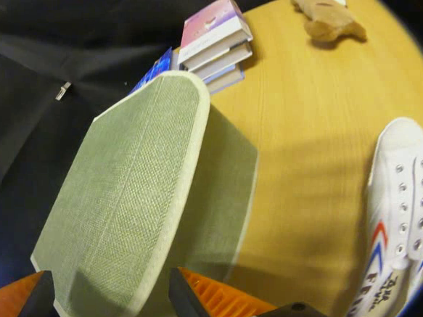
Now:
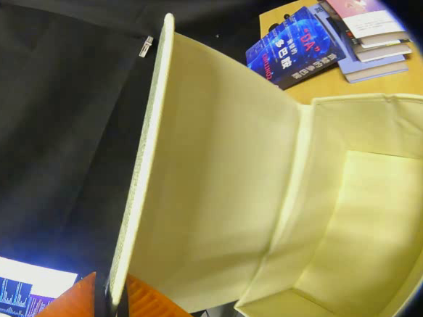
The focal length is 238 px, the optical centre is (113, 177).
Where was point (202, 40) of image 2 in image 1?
[113, 87]
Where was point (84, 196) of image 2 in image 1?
out of view
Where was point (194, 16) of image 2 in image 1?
[106, 65]
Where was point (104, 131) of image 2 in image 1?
[14, 157]
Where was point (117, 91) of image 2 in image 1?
[31, 125]
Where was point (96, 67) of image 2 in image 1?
[19, 104]
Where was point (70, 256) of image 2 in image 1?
out of view
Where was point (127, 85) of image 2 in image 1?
[40, 121]
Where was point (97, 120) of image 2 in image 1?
[10, 147]
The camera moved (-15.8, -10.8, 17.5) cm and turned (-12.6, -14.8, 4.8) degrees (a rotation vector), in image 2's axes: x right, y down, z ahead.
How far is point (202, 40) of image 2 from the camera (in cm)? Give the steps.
Match in image 1: (113, 87)
Lens distortion: too large to triangulate
Depth by eye: about 75.4 cm
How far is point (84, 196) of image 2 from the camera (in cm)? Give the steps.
Match in image 1: out of view, so can't triangulate
Depth by eye: about 86.6 cm
